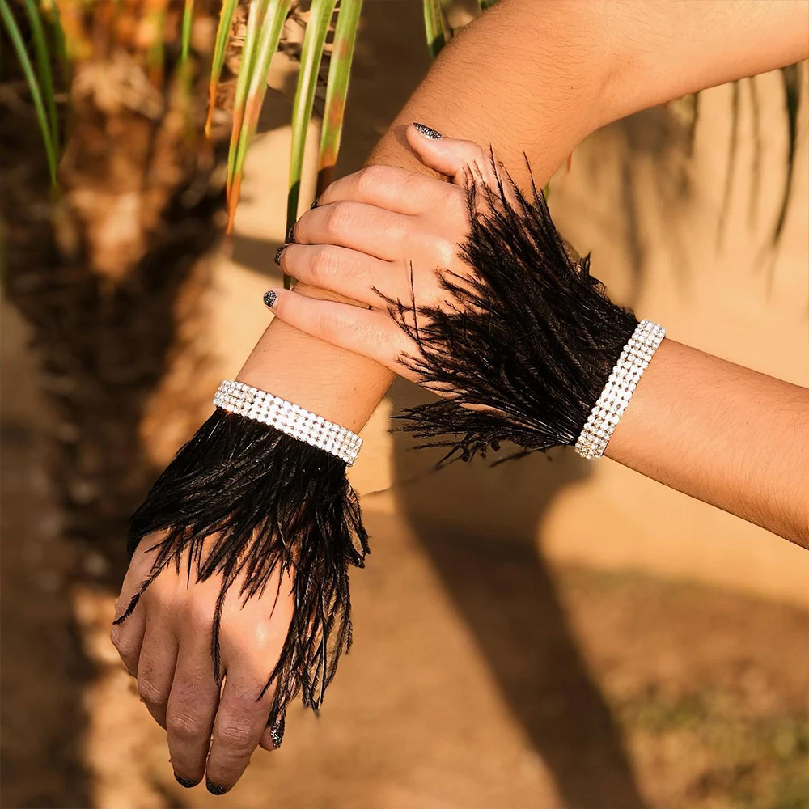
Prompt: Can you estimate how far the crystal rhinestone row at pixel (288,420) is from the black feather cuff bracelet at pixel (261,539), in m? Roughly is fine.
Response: Roughly 0.05 m.

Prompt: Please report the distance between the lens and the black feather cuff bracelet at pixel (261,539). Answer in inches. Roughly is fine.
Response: Roughly 20 in.

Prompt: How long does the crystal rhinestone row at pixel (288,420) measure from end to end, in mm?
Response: Roughly 62 mm.

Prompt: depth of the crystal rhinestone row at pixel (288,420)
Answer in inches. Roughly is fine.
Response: Roughly 20 in.

